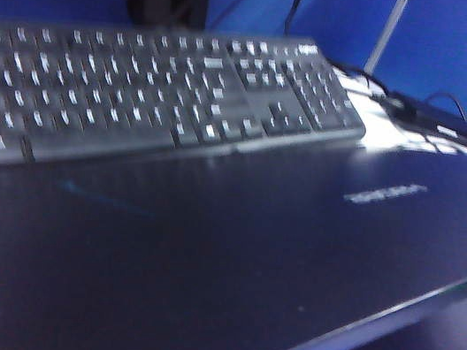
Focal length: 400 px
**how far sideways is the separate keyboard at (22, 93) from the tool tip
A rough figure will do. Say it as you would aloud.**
fourteen centimetres to the left

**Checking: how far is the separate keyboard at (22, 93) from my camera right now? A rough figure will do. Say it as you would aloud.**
thirty-one centimetres

